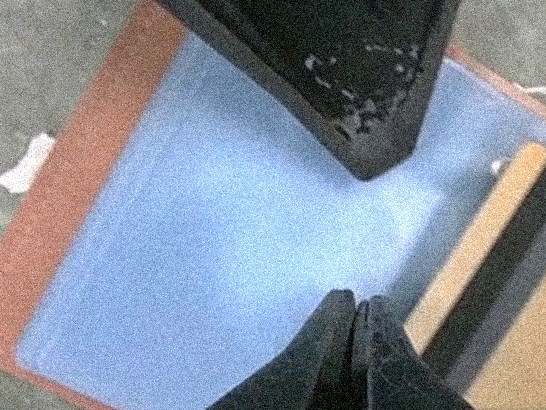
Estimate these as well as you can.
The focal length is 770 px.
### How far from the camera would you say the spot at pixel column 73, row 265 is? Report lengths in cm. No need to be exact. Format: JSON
{"estimate_cm": 17}

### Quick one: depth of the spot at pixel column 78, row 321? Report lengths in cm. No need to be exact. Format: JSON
{"estimate_cm": 17}

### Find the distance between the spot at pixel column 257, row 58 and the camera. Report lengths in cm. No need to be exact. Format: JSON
{"estimate_cm": 11}

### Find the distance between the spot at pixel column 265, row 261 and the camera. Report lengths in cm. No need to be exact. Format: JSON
{"estimate_cm": 16}

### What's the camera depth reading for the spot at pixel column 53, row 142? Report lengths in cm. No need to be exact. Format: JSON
{"estimate_cm": 16}

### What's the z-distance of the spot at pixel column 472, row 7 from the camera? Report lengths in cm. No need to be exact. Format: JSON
{"estimate_cm": 15}

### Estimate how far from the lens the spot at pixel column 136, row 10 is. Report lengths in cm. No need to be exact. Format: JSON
{"estimate_cm": 16}

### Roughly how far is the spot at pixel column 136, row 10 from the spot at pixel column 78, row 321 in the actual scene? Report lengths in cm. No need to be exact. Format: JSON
{"estimate_cm": 7}

